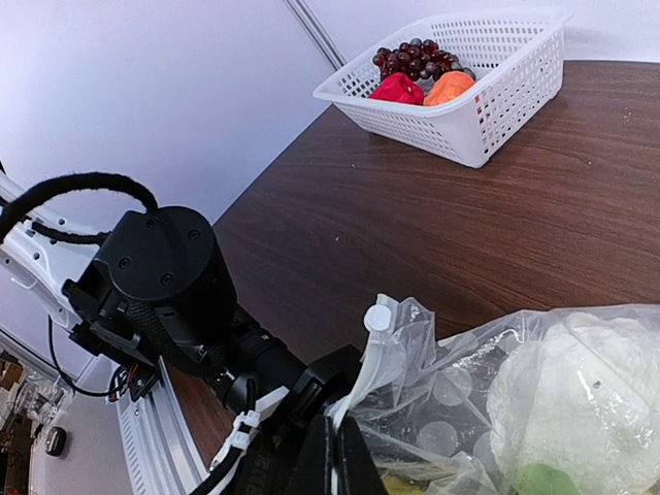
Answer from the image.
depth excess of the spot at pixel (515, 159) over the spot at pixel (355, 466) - 27.3 centimeters
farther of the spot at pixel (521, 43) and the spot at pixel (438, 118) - the spot at pixel (521, 43)
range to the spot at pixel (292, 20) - 73.9 centimeters
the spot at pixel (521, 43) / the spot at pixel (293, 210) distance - 42.0 centimeters
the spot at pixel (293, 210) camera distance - 53.3 centimeters
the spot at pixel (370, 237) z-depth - 39.0 centimeters
